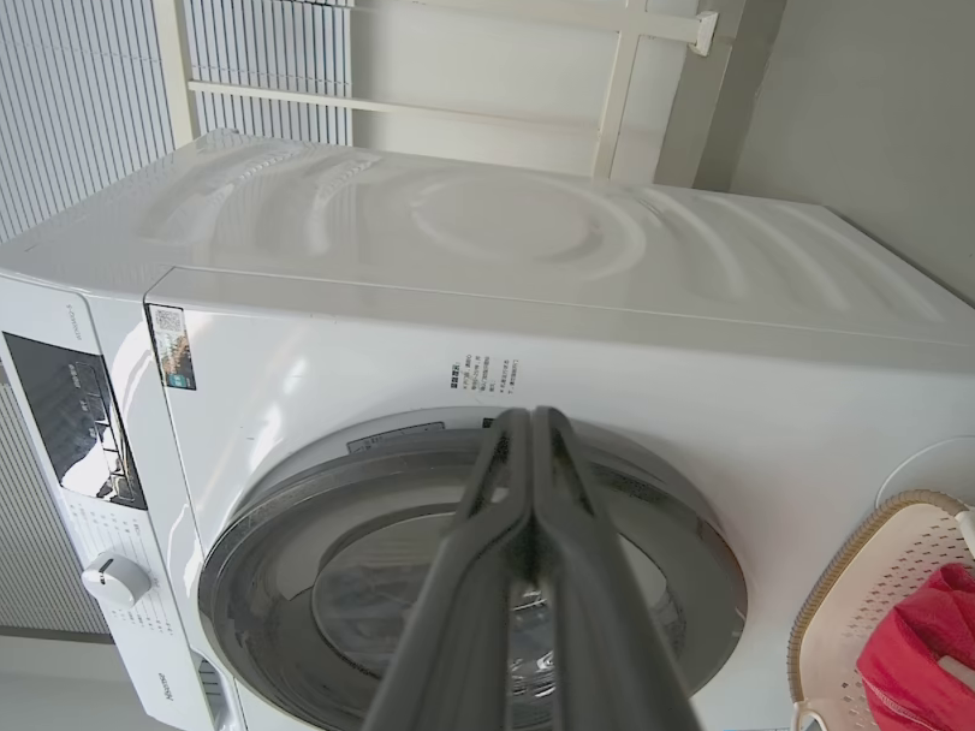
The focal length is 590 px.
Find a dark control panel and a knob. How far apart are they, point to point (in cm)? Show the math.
Dark control panel: at (76, 415), depth ≈ 45.7 cm
Knob: at (116, 578), depth ≈ 53.8 cm
Difference across the image ≈ 16.6 cm
Depth difference = 53.8 - 45.7 = 8.1 cm
Total distance = √(difference across the image² + depth difference²) = √(16.6² + 8.1²) = 18.5 cm
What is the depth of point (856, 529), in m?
0.503
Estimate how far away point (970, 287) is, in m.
0.560
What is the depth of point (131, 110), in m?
1.210
